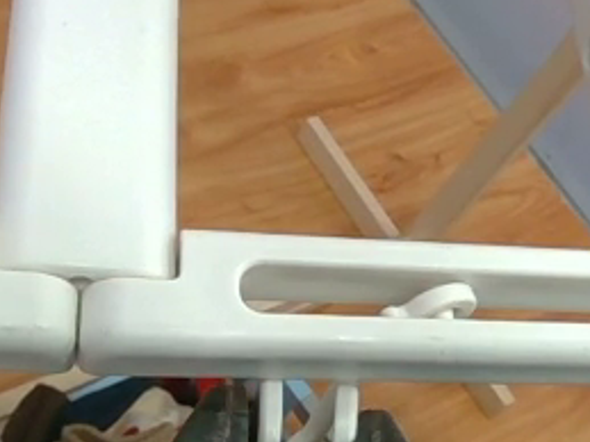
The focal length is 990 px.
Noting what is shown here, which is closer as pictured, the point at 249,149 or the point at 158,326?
the point at 158,326

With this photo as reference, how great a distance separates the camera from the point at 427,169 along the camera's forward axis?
2.770 feet

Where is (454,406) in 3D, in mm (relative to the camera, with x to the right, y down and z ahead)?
(116, 135, 706)

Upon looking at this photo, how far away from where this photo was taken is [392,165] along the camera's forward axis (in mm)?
830

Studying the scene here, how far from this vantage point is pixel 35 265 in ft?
0.394

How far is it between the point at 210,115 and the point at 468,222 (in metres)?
0.231

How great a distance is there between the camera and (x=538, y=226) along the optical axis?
858 millimetres

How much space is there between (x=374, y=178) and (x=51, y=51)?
680 millimetres

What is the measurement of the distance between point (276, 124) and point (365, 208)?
10.4 centimetres

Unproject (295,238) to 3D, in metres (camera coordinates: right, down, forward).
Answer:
(0.000, 0.002, 0.130)

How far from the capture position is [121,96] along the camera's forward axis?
0.137 meters

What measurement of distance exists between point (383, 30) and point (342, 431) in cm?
83.1

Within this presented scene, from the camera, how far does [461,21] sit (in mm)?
1022

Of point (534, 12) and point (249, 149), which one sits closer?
point (249, 149)

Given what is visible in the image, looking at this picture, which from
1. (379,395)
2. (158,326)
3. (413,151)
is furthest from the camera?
(413,151)

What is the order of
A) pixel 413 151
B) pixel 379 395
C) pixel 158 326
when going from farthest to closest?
pixel 413 151, pixel 379 395, pixel 158 326

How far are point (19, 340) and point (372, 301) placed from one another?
0.048 m

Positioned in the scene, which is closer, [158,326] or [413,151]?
[158,326]

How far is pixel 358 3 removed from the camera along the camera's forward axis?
3.087 feet

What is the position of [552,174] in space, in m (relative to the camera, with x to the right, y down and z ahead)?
(0.240, -0.042, 0.920)

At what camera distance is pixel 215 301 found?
0.401ft

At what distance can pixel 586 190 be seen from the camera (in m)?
0.921
